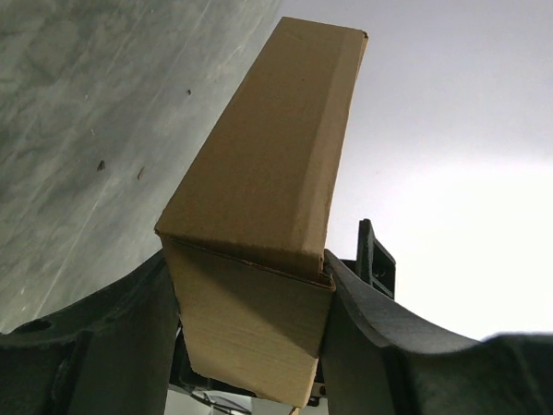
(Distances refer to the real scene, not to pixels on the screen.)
Find the distance between pixel 147,21 and pixel 1,221. A rough figure will do. Reply in plain English.
Best guess: 0.10 m.
Find the distance between pixel 24,295 and pixel 78,34. A rough figure will do. Reply in plain English.
Best guess: 0.13 m.
Find the distance between pixel 462,274 and pixel 100,4. A rough figure will do. Reply in plain English.
Best guess: 0.81 m.
What's farther from the viewpoint: pixel 462,274 or pixel 100,4? Reply in plain English.
pixel 462,274
depth from camera for pixel 147,21
A rough figure will do. Reply in plain English.
0.17 m or so.
How far is pixel 78,34 from me, looking through this camera? A rough figure will do. Reply in plain English.
The depth is 0.12 m.
What's nearer the camera in this picture, pixel 1,221 or pixel 24,295? Reply in plain English.
Pixel 1,221 is closer to the camera.
